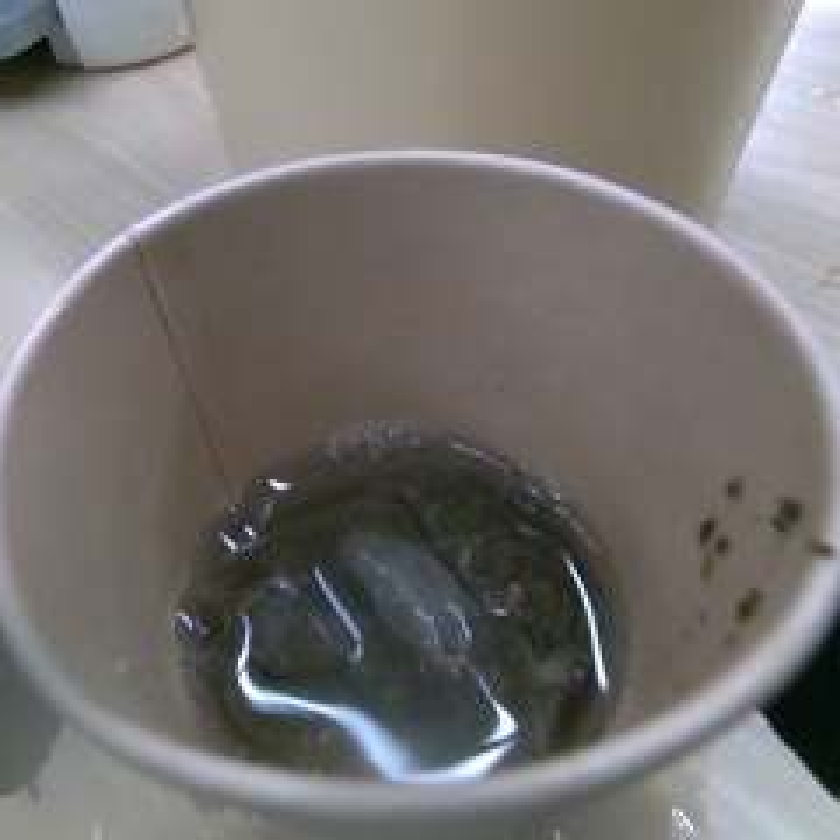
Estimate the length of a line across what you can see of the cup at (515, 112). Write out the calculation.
True span: about 11.9 cm
Edges: (218, 112), (754, 112)
Apparent span = 754 - 218 = 536 px
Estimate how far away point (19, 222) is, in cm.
23.4
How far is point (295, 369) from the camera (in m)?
0.094
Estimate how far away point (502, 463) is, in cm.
9.9
